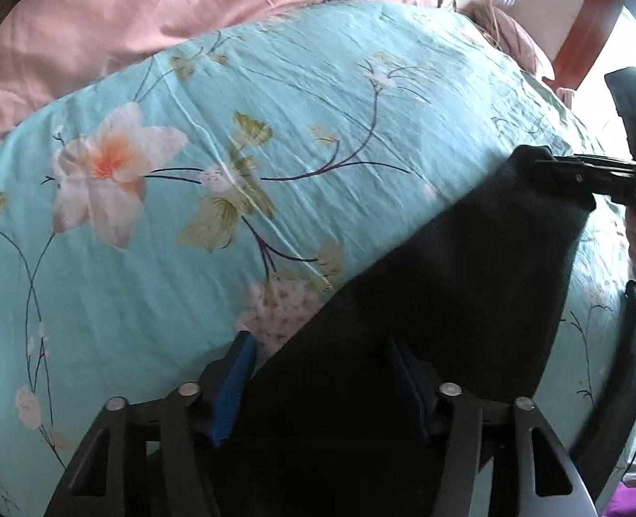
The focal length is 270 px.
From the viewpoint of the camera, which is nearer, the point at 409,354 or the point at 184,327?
the point at 409,354

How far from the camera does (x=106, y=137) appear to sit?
0.13m

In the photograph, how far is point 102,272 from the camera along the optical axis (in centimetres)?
11.4

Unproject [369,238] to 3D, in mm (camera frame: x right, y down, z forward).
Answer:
(26, -10, 133)

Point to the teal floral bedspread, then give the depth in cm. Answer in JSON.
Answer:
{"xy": [282, 106], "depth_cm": 15.6}

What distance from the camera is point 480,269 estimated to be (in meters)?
0.12

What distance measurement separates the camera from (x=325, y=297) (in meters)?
0.12

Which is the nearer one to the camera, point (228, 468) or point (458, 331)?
point (228, 468)

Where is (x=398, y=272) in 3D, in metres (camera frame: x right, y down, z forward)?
(0.037, 0.006, 0.118)

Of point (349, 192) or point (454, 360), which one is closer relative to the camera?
point (454, 360)

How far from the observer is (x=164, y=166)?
137 mm

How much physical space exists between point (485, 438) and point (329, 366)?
70 millimetres

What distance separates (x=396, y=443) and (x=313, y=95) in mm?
210

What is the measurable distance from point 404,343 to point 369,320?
1.8 centimetres

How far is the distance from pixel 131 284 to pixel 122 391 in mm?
57

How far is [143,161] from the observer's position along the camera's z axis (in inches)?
5.32

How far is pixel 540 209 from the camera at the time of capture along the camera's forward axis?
0.438 feet

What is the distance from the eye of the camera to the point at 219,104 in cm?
15.3
